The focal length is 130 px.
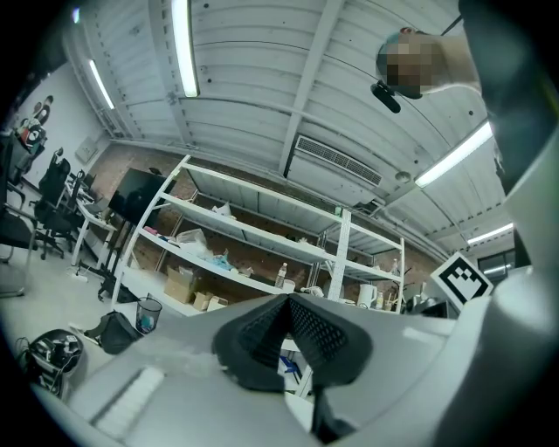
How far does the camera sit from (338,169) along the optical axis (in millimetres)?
1603

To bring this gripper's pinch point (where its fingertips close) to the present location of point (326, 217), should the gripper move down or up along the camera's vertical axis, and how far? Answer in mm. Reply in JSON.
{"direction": "up", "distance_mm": 144}

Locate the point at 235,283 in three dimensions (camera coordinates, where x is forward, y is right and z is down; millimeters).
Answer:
(1463, -572, 685)

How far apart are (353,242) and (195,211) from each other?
1.875 meters

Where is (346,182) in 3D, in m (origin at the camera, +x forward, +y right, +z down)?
(1.644, 0.855, -0.591)

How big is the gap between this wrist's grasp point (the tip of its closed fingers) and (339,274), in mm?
1179

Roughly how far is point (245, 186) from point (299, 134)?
109.1cm

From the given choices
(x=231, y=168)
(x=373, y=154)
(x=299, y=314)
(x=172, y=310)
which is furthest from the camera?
(x=231, y=168)

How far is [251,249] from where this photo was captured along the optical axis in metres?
1.631

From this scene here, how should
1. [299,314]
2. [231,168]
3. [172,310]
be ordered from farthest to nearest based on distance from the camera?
1. [231,168]
2. [172,310]
3. [299,314]

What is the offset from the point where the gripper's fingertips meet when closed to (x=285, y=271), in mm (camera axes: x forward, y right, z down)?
(1016, 10, 341)

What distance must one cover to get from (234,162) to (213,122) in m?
0.761

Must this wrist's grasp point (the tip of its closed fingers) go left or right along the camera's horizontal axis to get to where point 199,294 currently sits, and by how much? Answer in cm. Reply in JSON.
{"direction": "left", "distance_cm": 69.1}

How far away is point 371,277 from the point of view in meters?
1.515

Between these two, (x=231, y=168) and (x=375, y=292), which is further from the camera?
(x=231, y=168)

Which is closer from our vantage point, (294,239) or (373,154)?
(294,239)

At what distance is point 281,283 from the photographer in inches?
42.04

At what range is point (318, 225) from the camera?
1595mm

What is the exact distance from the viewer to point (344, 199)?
193.0 cm

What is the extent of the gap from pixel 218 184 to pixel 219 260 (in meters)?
0.881

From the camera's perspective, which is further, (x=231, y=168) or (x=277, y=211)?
(x=231, y=168)

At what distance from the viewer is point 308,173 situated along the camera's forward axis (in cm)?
171.7

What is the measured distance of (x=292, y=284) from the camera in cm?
103.9

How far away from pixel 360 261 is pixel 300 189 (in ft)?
4.761

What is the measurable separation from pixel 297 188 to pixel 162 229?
206.9 centimetres

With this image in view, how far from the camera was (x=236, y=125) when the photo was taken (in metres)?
1.621

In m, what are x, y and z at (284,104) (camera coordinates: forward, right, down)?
(1.178, 0.013, -1.383)
